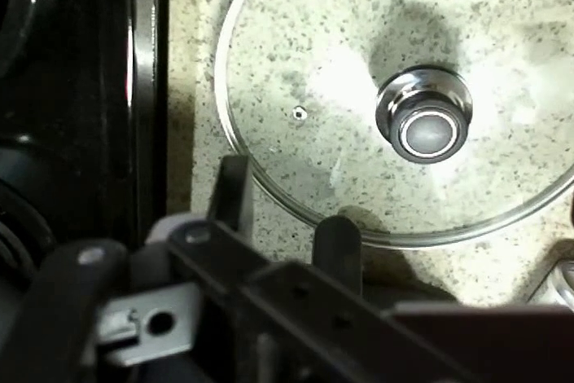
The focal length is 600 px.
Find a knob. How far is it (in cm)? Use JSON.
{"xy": [422, 112], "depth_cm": 33.8}
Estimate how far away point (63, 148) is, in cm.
36.8
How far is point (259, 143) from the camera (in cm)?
42.2
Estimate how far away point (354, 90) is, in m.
0.397
